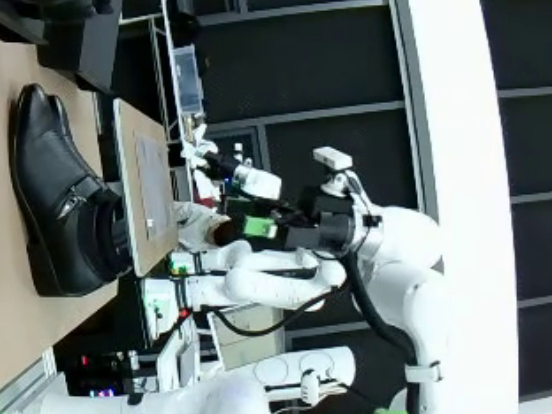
Pixel column 538, row 68 and pixel column 69, row 361 differ in depth, and the closer of them is pixel column 69, row 361.
The range from the camera to pixel column 510, row 112 is 4.6 m.
Pixel column 351, row 96 and pixel column 11, row 358 differ in depth, and the closer of them is pixel column 11, row 358.
Looking through the camera, pixel column 538, row 322 is about 4.7 m away.
From the viewpoint of this photo, pixel column 6, row 11 is 0.6 m away.
